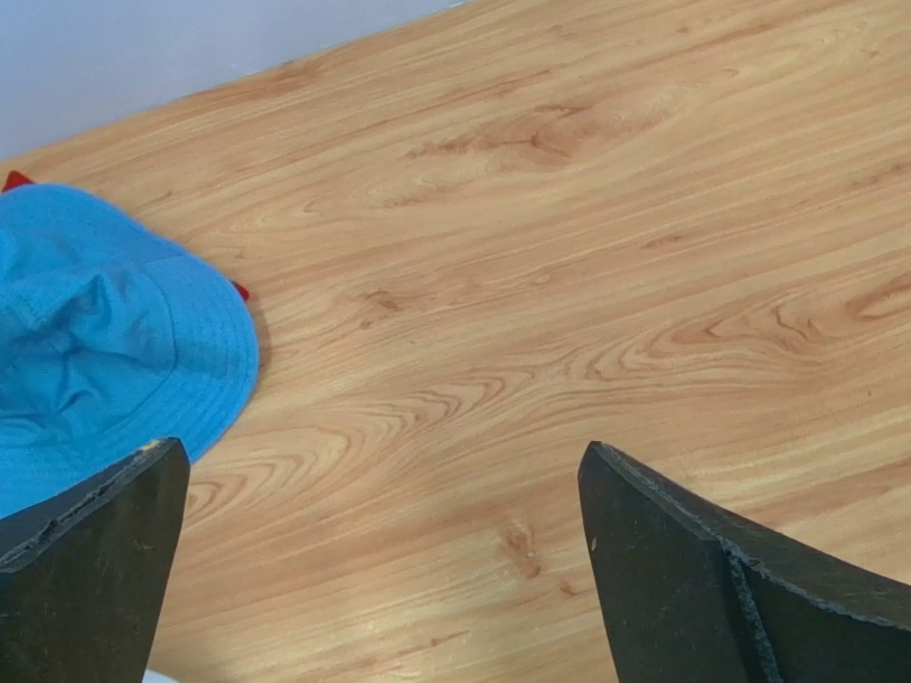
1. Report the distance the blue hat lies ahead of the fingertips along the gripper's heading. Answer in a sentence.
The remaining forward travel before the fingers are even with the blue hat is 186 millimetres.
2. Which way is the blue hat from the fingertips, left or right, and how far? Answer in a sentence.
The lateral move that lines the hand up with the blue hat is 194 millimetres left.
